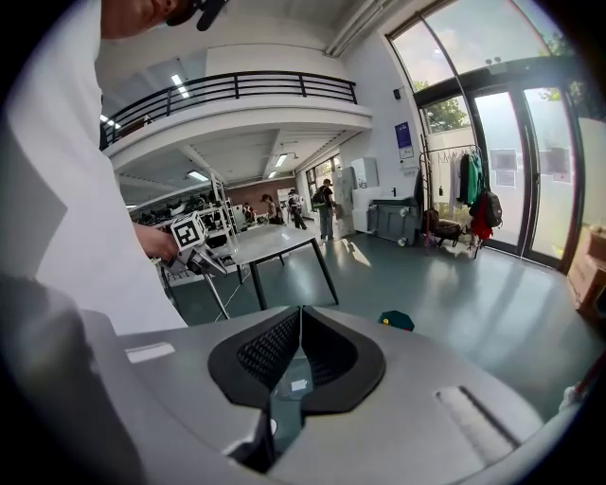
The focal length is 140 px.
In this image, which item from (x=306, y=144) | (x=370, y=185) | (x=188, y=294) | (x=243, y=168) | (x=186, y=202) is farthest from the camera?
(x=243, y=168)

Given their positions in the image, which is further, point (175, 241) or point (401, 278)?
point (401, 278)

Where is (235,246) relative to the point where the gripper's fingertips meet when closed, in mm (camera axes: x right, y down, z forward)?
(-589, 38, 1076)

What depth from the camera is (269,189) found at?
185.02 inches

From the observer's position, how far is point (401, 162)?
2.177m

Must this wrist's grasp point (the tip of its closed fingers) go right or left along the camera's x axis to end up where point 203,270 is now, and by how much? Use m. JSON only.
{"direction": "left", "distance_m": 0.265}

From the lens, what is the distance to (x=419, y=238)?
207.0 centimetres

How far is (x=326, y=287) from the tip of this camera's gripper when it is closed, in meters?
1.560

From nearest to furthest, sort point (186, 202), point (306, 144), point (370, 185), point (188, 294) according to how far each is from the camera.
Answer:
point (188, 294)
point (186, 202)
point (370, 185)
point (306, 144)

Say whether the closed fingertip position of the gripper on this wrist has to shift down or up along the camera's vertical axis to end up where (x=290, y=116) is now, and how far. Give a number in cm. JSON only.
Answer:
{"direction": "up", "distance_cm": 201.2}

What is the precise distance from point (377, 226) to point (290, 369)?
8.892 feet

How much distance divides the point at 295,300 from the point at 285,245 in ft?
2.460

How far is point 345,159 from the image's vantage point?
11.931ft

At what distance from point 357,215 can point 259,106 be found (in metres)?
2.833

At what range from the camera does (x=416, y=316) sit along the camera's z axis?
2.926ft

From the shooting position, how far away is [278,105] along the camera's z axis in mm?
1790

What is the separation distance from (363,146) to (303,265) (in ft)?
9.880

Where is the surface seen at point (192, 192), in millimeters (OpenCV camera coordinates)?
(-2161, -849, 2329)

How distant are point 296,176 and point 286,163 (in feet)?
1.952

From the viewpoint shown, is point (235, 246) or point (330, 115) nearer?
point (235, 246)

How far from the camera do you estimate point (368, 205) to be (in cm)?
280.1

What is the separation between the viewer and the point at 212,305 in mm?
1502

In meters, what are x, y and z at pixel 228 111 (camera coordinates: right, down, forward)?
(-1.128, -1.882, 1.602)

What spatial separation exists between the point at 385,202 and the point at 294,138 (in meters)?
2.683

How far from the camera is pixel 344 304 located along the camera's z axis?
1.253 metres

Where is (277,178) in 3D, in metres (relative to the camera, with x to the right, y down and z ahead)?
(-0.886, -1.987, 4.704)

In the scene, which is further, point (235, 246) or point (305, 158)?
point (305, 158)
